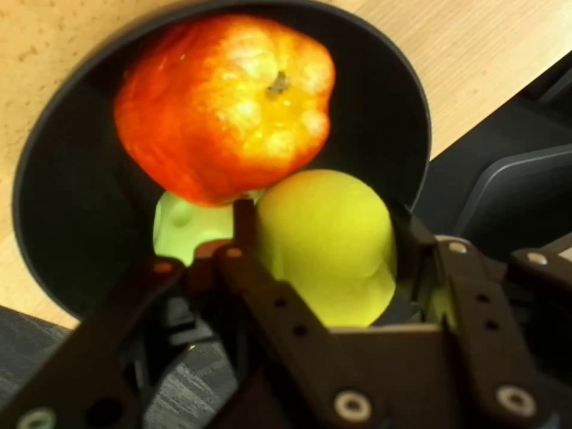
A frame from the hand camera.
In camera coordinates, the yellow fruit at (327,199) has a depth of 6 in.
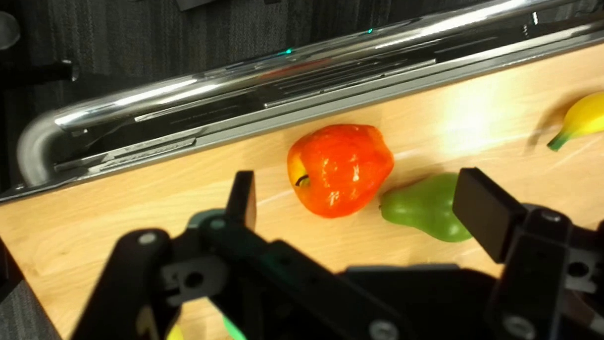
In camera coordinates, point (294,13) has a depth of 43 in.
